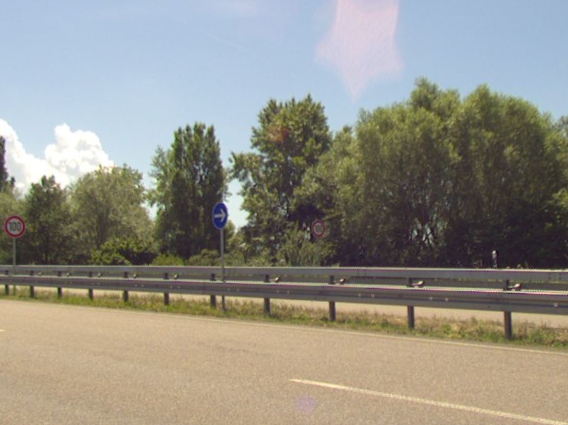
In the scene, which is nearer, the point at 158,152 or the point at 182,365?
the point at 182,365

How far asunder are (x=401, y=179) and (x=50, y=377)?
31.7 metres

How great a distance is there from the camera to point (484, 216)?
3955 cm

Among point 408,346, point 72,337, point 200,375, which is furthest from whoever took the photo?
point 72,337

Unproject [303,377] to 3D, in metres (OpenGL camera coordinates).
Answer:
(0.22, -1.74, -8.84)

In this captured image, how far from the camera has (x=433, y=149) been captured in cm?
3727

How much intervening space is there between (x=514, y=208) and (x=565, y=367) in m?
33.7

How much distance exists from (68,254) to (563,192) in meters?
49.3

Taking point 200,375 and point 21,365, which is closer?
point 200,375

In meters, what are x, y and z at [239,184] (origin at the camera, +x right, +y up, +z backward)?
(-2.94, 1.75, -54.39)

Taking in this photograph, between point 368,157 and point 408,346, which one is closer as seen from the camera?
point 408,346

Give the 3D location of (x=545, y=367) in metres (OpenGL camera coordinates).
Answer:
(2.98, -1.73, -9.32)

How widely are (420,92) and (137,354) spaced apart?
30.9 metres

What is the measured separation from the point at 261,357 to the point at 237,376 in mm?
1650

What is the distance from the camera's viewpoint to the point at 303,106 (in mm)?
51607

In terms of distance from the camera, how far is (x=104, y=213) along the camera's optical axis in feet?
241

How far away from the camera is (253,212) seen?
164 feet

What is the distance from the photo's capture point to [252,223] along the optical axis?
59432 millimetres

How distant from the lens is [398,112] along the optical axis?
128 ft

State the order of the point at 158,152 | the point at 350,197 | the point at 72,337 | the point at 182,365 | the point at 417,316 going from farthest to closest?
the point at 158,152 → the point at 350,197 → the point at 417,316 → the point at 72,337 → the point at 182,365

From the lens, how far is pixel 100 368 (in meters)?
10.0

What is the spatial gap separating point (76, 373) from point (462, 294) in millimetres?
6435

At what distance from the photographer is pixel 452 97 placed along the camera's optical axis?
41232 millimetres
